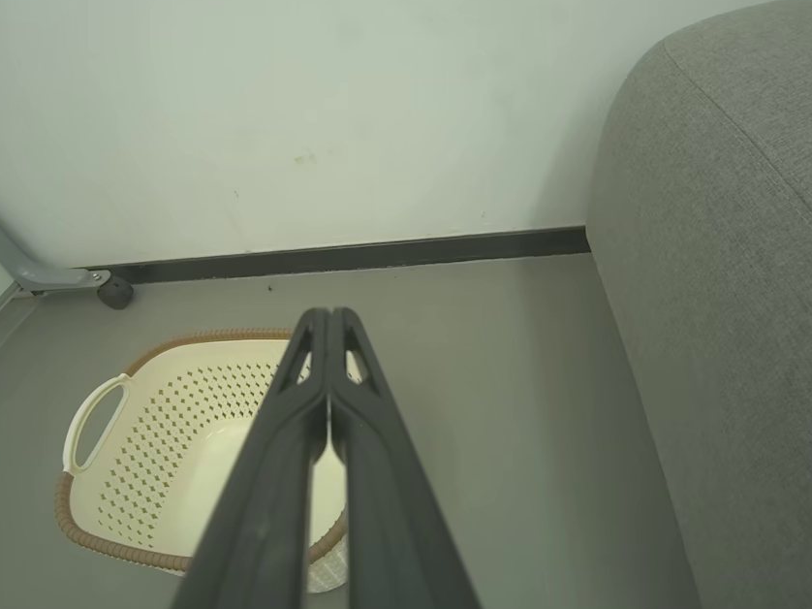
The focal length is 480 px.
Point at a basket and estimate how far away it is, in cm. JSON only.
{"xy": [135, 496], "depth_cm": 52.3}
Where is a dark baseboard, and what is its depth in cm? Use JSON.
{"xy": [547, 241], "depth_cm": 67.8}
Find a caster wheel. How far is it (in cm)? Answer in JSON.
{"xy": [117, 290], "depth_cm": 85.9}
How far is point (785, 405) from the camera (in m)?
0.213
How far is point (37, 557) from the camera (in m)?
0.571
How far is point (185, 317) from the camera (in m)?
0.817
